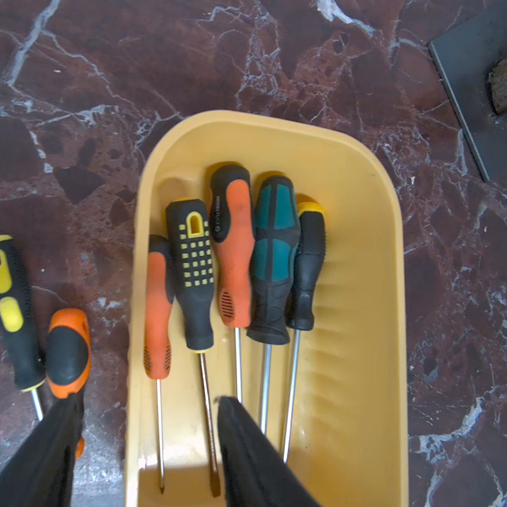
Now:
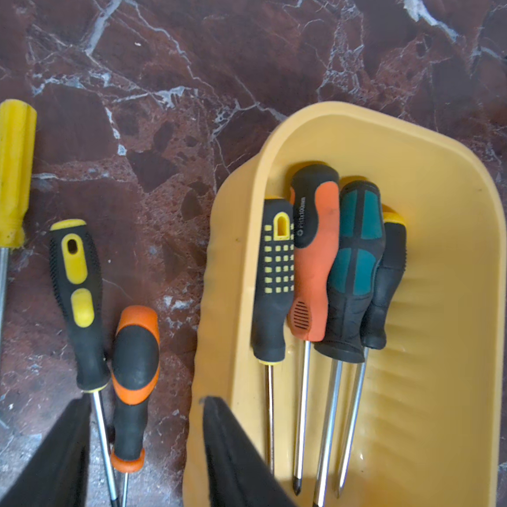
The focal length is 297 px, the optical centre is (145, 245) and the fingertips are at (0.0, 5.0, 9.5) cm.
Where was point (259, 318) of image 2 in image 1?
[185, 310]
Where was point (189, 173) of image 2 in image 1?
[115, 183]
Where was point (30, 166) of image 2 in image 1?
out of view
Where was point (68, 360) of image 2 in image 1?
[8, 364]
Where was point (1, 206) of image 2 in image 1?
out of view
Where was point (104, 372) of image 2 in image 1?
[39, 371]
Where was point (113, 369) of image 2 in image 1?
[46, 368]
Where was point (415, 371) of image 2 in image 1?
[341, 348]
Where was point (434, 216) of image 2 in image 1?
[346, 203]
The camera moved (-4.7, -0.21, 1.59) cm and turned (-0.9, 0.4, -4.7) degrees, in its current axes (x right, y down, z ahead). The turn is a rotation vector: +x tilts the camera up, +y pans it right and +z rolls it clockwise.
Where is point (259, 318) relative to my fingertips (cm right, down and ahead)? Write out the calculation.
Same point in image 1: (185, 310)
Lens distortion: small
Corrected for the turn = (185, 310) rotated by (0.9, -0.4, 4.7) degrees = (178, 308)
Disparity in x = 178 - 259 = -81 px
Pixels from centre = 178 - 145 = 33 px
Depth = (focal length × move right - pixels from centre × move ahead) / disparity = (297 × (-4.7) - 33 × 1.59) / (-81) = (-1395.9 - 52.47) / (-81) = -1448.37 / (-81) = 17.9 cm
Right of the camera ≈ 6.9 cm
Down from the camera ≈ 4.1 cm
From the fingertips = (right, down, depth) - fingertips = (6.9, 4.1, 17.9) - (0.0, 5.0, 9.5) = (6.9, -0.9, 8.4) cm
Is that point where the fingertips would close? no
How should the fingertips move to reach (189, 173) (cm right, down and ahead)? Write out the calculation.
Same point in image 1: (115, 183)
Lens distortion: small
Corrected for the turn = (115, 183) rotated by (0.9, -0.4, 4.7) degrees = (118, 176)
Disparity in x = 118 - 189 = -71 px
Pixels from centre = 118 - 145 = -27 px
Depth = (focal length × move right - pixels from centre × move ahead) / disparity = (297 × (-4.7) - (-27) × 1.59) / (-71) = (-1395.9 - (-42.93)) / (-71) = -1352.97 / (-71) = 19.1 cm
Right of the camera ≈ 2.9 cm
Down from the camera ≈ -4.3 cm
From the fingertips = (right, down, depth) - fingertips = (2.9, -4.3, 19.1) - (0.0, 5.0, 9.5) = (2.9, -9.3, 9.6) cm
Is that point where the fingertips would close? no
